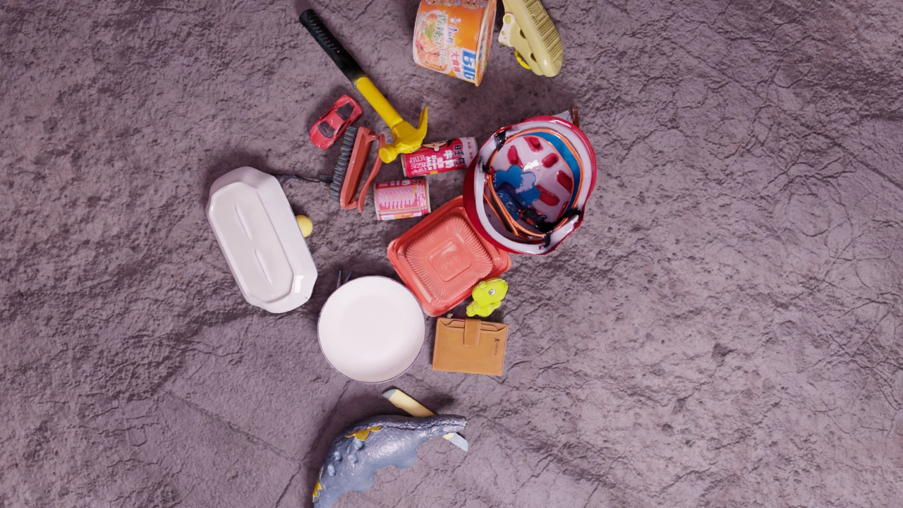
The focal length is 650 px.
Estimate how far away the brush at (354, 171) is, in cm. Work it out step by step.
Edges: (368, 128), (346, 210)
True span across the view ≈ 14.7 cm
Span in the image = √((368 - 346)² + (210 - 128)²) = 85 px
Depth = focal length · true span / span in the image = 650 · 14.7 / 85 = 112.4 cm
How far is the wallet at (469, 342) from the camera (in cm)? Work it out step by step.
Edges: (434, 341), (505, 349)
True span across the view ≈ 13.0 cm
Span in the image = √((505 - 434)² + (349 - 341)²) = 71 px
Depth = focal length · true span / span in the image = 650 · 13.0 / 71 = 119.0 cm
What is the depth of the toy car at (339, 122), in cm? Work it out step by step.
Edges: (355, 100), (313, 144)
True span across the view ≈ 10.6 cm
Span in the image = √((355 - 313)² + (144 - 100)²) = 61 px
Depth = focal length · true span / span in the image = 650 · 10.6 / 61 = 113.0 cm
